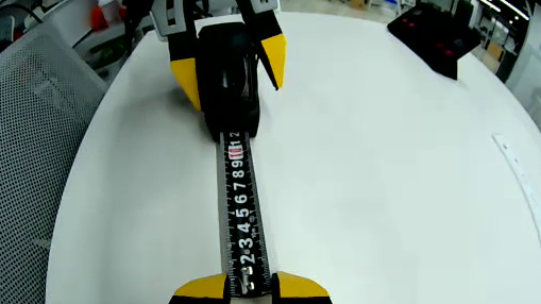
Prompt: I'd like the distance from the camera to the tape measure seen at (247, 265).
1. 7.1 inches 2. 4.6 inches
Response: 2. 4.6 inches

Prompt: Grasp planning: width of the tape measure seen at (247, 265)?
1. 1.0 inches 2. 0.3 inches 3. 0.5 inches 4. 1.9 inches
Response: 1. 1.0 inches

